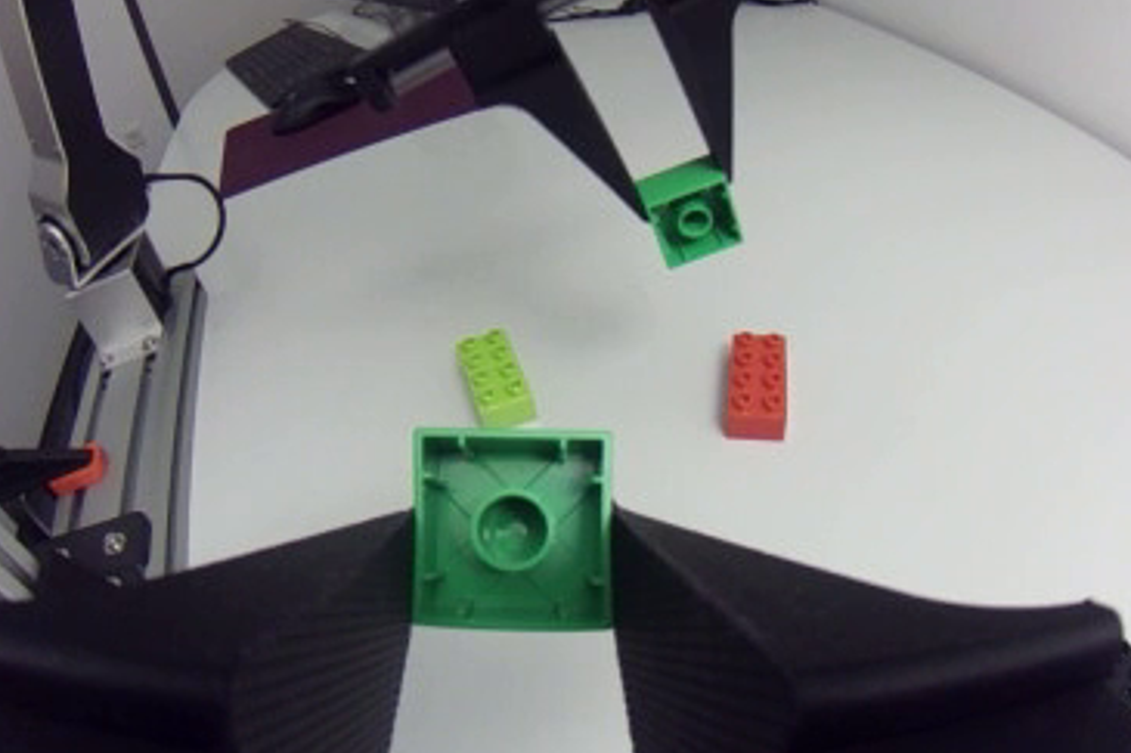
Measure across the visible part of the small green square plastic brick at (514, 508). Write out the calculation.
Real size ~ 3.1 cm
Edges: (512, 627), (516, 431)
Apparent size = sqrt((516 - 512)**2 + (627 - 431)**2) = 196 px
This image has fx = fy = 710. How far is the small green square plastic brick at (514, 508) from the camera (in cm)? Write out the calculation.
Depth = focal length * real size / apparent size = 710 * 3.1 / 196 = 11.2 cm
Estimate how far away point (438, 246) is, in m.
0.56
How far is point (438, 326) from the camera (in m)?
0.48
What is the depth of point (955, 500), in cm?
29.8
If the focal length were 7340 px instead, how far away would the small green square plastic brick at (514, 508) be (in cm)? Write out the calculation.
Depth = focal length * real size / apparent size = 7340 * 3.1 / 196 = 116.1 cm
